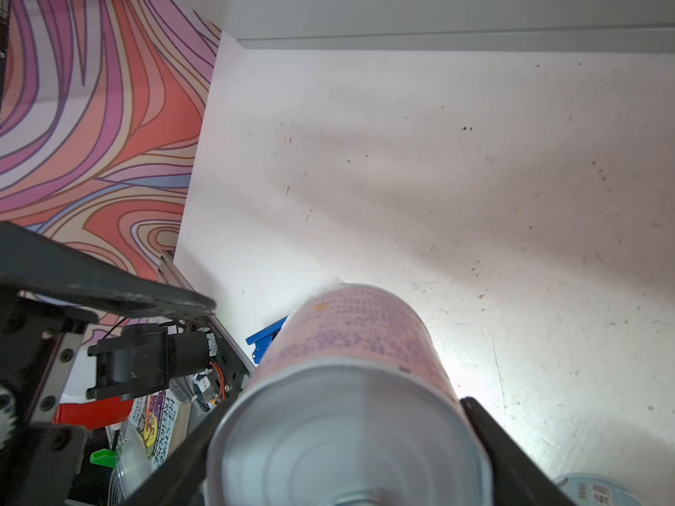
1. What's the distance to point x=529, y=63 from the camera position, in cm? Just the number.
20.6
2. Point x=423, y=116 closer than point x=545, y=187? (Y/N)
N.
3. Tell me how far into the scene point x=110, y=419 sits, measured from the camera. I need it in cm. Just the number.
66.8
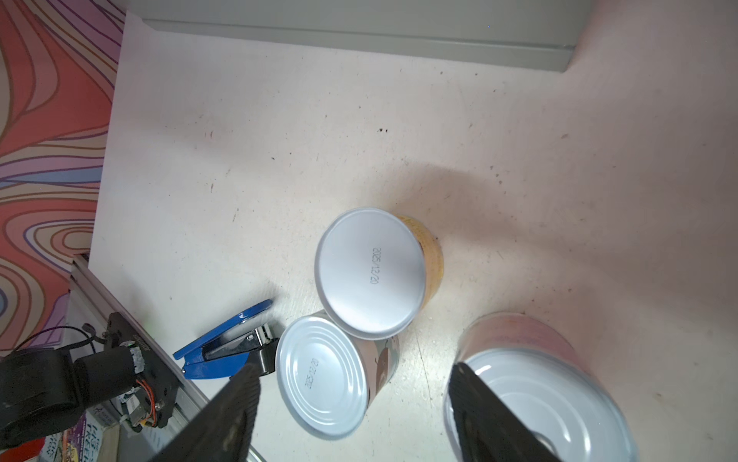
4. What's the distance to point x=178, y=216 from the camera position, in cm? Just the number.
35.9
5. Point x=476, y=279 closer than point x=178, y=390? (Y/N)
Y.
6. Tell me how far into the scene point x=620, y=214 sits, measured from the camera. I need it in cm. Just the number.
15.0
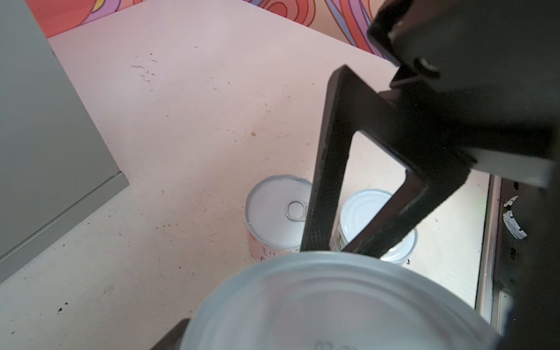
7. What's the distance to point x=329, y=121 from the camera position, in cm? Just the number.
10.3
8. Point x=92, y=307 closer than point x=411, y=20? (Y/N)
N.
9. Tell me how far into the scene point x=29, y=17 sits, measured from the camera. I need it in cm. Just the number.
22.1
